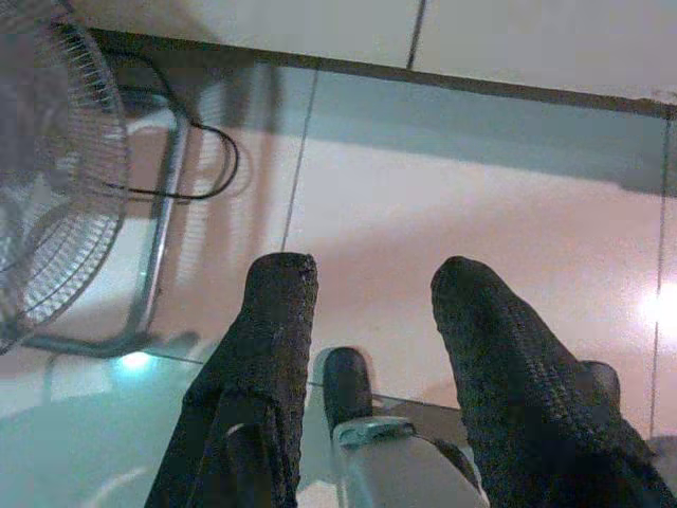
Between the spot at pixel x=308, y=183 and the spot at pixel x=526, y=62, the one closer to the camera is the spot at pixel x=526, y=62.
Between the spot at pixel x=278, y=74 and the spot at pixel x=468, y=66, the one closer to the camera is the spot at pixel x=468, y=66.
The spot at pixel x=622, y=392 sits 61.8 cm from the camera.
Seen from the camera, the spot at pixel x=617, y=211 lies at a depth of 65.5 cm.
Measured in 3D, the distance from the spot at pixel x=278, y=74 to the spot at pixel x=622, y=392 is 72.0 cm.
